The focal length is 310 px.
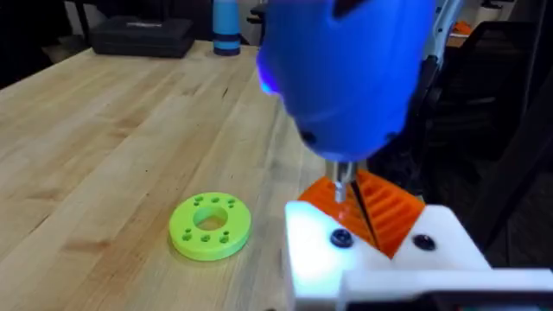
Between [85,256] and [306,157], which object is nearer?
[85,256]

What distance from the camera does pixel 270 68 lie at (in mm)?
93

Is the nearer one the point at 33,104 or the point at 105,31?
the point at 33,104

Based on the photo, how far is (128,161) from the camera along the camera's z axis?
453mm

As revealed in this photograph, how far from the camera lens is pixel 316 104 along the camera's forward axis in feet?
0.289

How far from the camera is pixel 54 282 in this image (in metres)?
0.296

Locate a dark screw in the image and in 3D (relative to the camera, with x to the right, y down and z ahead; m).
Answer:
(342,239), at (0.027, 0.032, 0.124)

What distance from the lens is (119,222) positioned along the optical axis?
0.359 metres

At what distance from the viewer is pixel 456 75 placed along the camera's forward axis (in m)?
1.231

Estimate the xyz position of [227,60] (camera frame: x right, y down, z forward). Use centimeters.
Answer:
(-12.3, -26.0, 83.1)

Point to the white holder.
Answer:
(371, 250)

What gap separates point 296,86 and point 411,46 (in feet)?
0.103

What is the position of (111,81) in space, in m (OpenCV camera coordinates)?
(-0.349, -0.166, 0.677)

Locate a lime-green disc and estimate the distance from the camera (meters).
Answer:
(210, 226), 0.355 meters

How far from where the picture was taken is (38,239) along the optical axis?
334 millimetres

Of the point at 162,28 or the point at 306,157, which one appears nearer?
the point at 306,157

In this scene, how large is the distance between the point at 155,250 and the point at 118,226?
5.8 centimetres

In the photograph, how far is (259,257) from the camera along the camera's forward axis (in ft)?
1.088

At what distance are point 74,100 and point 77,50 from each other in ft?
6.287

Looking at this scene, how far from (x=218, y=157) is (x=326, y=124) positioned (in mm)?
392
